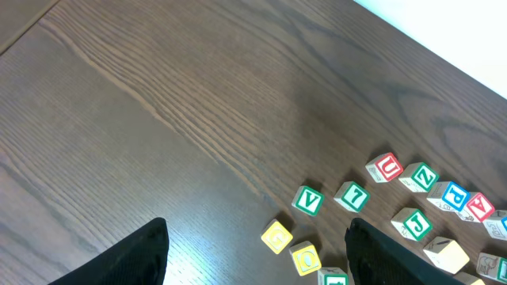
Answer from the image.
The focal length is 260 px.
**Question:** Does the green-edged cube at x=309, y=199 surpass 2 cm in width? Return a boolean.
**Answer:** true

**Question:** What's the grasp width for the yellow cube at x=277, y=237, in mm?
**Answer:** ~34 mm

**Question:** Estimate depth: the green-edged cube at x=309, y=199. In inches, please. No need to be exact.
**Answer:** ~13 in

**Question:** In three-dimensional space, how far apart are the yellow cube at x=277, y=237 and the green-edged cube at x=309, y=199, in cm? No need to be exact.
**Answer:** ~6 cm

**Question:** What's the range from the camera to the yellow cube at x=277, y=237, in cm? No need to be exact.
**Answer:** ~33 cm

